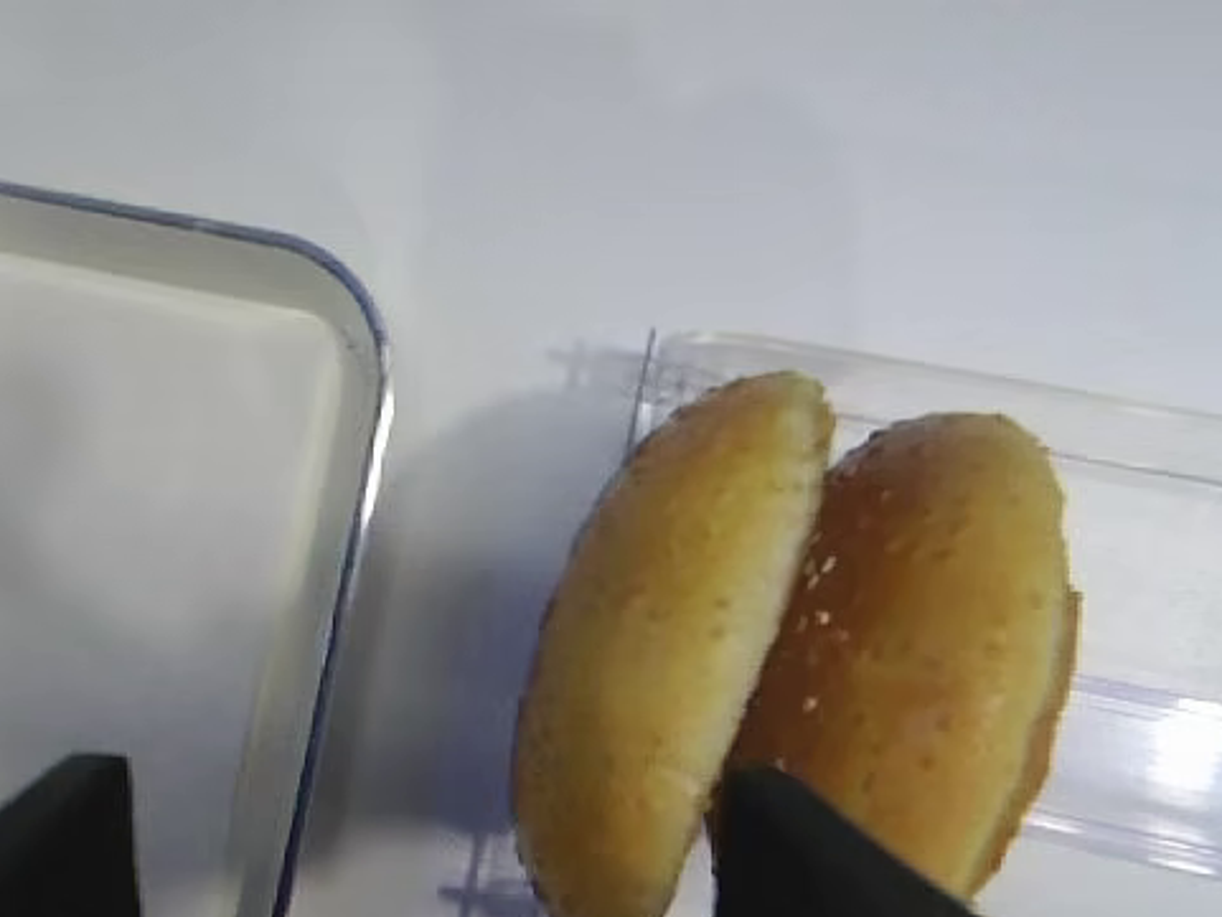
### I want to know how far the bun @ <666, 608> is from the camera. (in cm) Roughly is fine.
16

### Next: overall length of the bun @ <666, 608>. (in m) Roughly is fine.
0.08

